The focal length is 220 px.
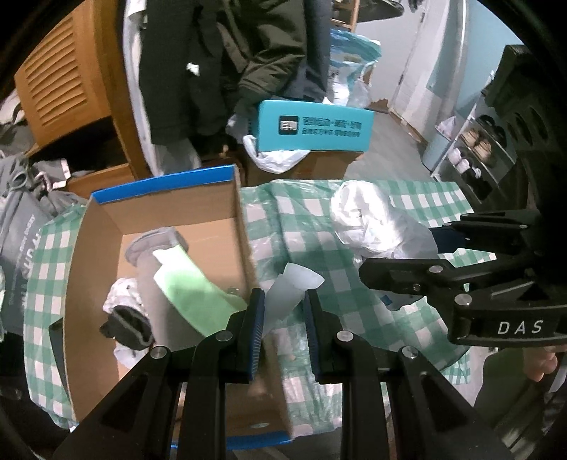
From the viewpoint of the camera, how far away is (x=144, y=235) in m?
0.235

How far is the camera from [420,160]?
125.3cm

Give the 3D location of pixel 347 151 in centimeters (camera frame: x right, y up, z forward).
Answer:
(19.5, 26.2, 59.4)

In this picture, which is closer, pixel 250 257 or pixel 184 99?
pixel 250 257

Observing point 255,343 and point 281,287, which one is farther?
point 281,287

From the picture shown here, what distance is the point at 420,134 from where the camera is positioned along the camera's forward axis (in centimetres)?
140.4

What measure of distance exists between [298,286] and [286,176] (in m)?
0.563

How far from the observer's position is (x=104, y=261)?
0.240 m

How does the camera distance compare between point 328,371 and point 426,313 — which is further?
point 426,313

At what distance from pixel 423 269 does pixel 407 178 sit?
1272 mm

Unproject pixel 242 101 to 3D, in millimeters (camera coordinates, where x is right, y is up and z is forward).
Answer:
(-96, 335, 447)

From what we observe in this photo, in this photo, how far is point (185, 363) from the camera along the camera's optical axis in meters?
0.066

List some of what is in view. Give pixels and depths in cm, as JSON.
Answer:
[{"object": "open blue-edged cardboard box", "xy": [167, 209], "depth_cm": 29.2}, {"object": "light green cloth", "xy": [193, 287], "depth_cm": 22.5}, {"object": "pale translucent soft wedge", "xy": [292, 288], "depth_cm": 12.3}, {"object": "matt brown cardboard box", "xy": [198, 216], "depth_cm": 32.5}]

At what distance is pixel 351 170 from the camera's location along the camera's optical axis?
3.419 ft

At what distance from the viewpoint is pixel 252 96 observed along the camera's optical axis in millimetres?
423

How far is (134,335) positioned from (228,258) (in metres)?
0.175

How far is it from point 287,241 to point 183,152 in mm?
619

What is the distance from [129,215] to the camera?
0.279 meters
